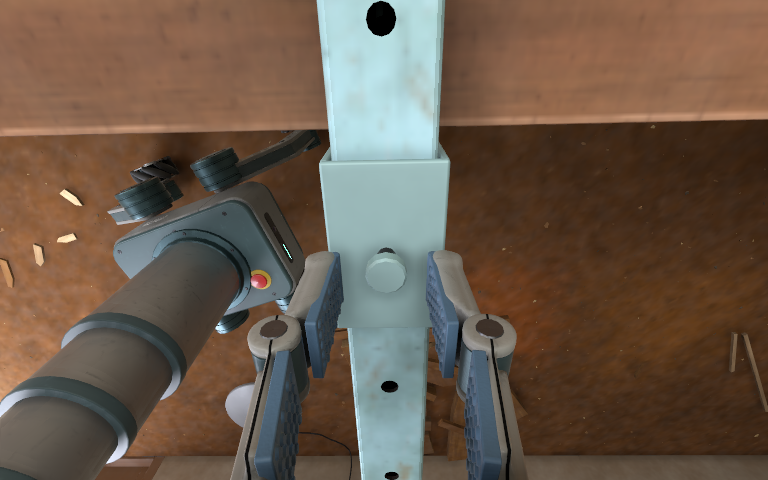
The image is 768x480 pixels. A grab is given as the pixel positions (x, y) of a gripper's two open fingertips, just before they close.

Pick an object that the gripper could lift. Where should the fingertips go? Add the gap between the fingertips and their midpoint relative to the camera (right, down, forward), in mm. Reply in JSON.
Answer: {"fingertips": [[343, 258], [429, 259]], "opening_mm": 39, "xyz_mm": [1, 9, 159]}

